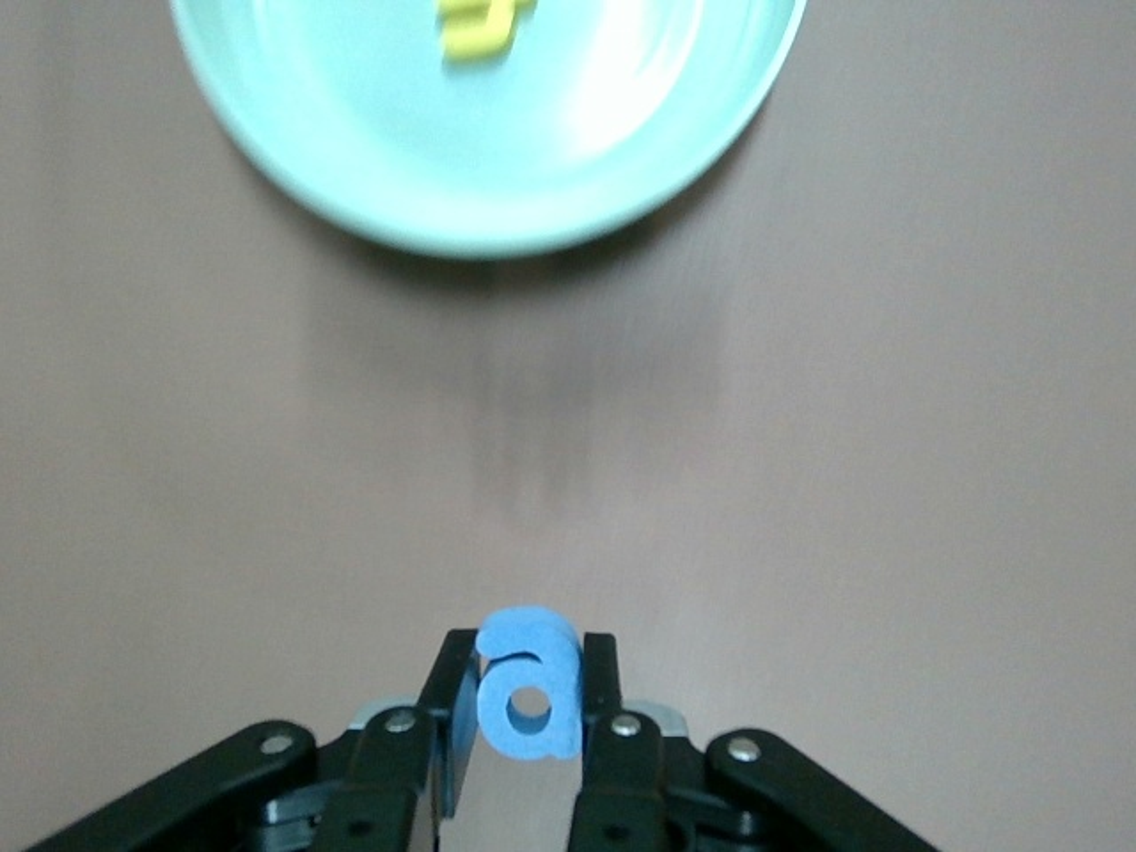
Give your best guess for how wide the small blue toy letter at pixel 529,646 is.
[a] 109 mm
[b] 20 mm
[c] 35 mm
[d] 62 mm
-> [b]
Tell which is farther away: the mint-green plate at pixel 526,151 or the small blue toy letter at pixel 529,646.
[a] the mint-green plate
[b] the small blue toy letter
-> [a]
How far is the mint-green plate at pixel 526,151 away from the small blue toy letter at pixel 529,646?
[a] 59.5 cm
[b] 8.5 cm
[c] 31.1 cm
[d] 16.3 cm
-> [d]
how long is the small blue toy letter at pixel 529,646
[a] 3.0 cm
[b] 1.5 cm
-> [a]
